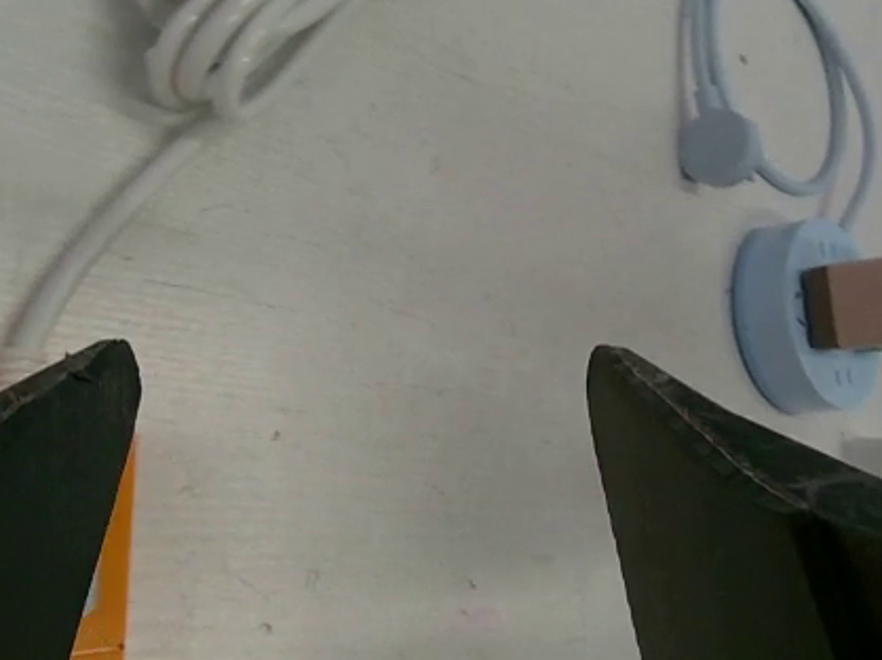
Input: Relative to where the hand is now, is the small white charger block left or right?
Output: right
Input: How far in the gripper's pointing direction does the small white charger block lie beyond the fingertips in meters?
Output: 0.130
